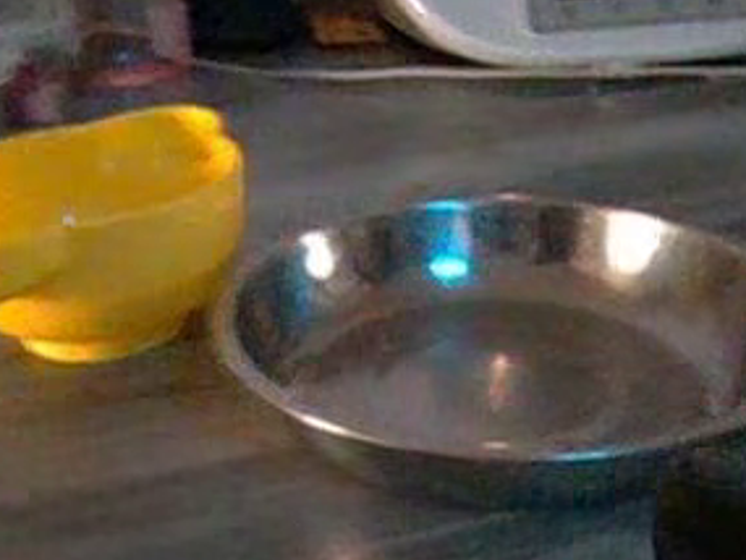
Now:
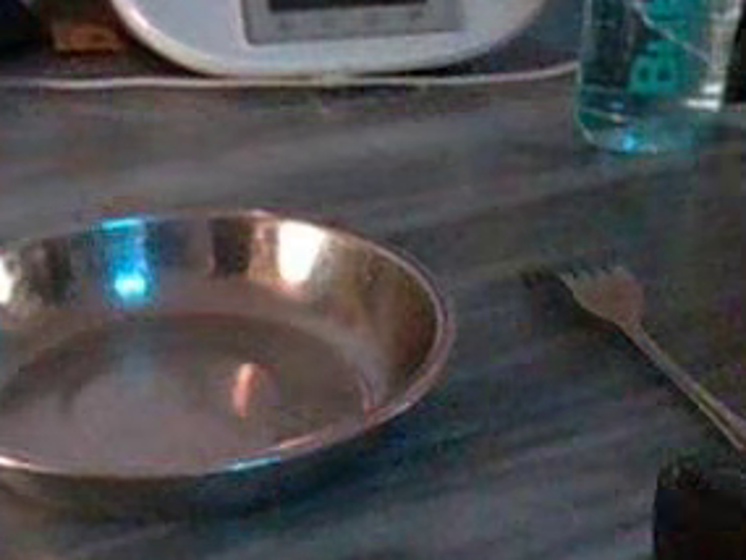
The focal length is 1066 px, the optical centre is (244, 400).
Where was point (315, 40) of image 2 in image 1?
[603, 28]
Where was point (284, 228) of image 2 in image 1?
[614, 218]
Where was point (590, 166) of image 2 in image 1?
out of view
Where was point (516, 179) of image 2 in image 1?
out of view
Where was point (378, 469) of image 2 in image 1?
hidden
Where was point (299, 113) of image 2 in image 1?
[582, 104]
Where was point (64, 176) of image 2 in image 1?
[344, 164]
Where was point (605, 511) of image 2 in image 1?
out of view
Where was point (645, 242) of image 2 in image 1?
out of view
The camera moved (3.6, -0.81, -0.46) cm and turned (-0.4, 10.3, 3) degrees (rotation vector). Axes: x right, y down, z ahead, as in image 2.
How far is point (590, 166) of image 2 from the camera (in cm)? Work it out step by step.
Same point in image 1: out of view, so can't triangulate
Depth by eye ≈ 48.3 cm
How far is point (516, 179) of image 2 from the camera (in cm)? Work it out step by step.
Same point in image 1: out of view, so can't triangulate
Depth by eye ≈ 47.4 cm
